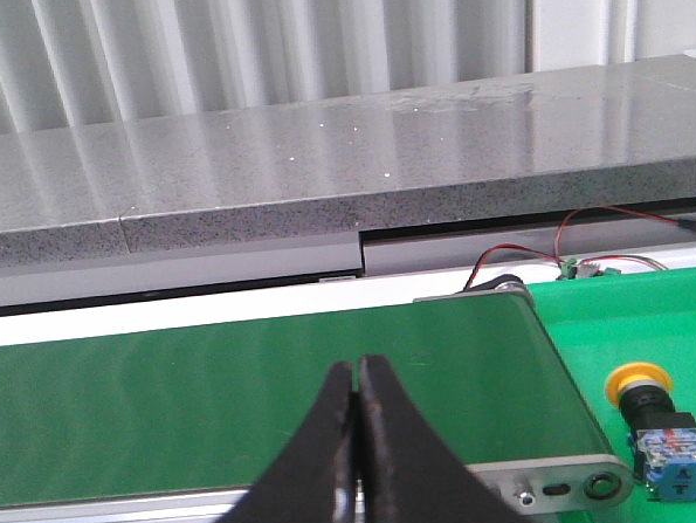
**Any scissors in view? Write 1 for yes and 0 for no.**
0

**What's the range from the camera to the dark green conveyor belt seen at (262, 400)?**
Approximately 0.326 m

